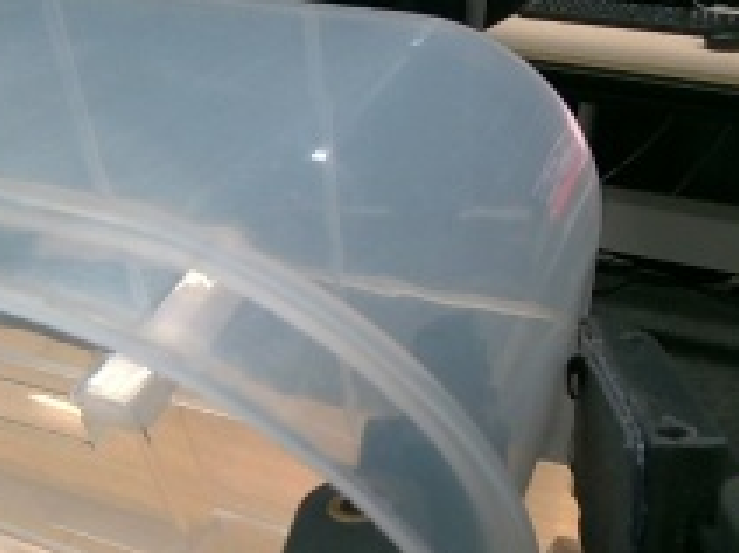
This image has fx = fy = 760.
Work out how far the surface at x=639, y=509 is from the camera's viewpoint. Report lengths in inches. Roughly 2.7 inches from the viewpoint.
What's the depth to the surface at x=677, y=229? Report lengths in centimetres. It's roughly 154.8 centimetres from the lens.
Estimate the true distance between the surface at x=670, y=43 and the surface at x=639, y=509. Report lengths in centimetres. I'd say 123.7 centimetres.
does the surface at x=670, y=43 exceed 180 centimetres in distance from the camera No.
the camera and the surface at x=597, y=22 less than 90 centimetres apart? No.
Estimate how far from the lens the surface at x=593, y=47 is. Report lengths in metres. 1.111 metres, roughly.
